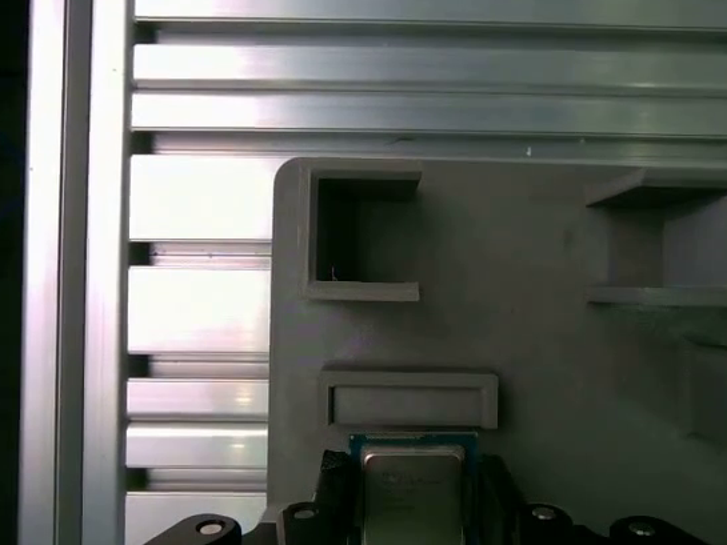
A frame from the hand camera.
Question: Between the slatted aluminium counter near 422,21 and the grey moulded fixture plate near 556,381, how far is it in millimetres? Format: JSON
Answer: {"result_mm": 137}

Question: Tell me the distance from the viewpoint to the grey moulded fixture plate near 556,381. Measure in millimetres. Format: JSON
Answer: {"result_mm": 179}

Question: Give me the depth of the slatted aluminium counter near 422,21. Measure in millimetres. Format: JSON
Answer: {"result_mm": 189}

